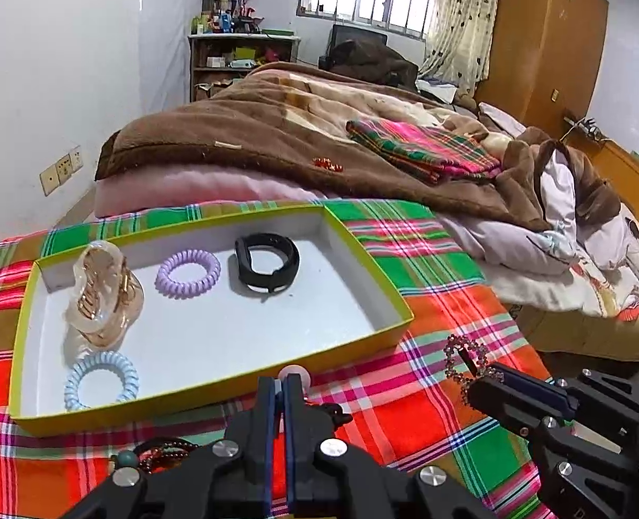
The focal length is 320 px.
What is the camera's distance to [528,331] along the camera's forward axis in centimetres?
61.3

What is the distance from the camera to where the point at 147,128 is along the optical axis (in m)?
0.440

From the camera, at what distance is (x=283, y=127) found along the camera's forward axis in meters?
0.597

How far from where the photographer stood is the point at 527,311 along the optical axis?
576mm

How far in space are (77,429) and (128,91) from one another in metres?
1.630

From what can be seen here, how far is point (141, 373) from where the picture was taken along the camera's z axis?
17.9 centimetres

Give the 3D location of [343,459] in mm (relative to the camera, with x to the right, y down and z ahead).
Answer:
(7, 49, 69)

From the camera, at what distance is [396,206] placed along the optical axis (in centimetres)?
41.5

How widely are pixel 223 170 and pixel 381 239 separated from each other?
0.806 feet

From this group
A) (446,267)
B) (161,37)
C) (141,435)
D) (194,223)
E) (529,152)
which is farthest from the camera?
(161,37)

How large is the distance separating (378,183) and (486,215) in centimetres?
22.3

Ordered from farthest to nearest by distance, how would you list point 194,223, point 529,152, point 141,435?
point 529,152
point 194,223
point 141,435

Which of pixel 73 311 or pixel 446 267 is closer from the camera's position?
pixel 73 311

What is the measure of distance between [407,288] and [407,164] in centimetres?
43.5

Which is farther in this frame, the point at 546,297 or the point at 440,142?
the point at 440,142

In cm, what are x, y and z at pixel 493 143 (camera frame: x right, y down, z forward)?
(54.2, -36.8, 84.7)

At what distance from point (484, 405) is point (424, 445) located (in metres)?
0.065

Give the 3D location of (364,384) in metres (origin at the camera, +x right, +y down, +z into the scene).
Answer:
(0.033, 0.086, 0.210)

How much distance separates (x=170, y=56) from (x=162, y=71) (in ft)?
0.459

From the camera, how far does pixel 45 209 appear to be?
2.672ft

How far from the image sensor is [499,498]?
0.502ft

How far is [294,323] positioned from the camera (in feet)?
0.782

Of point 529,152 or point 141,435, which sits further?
point 529,152
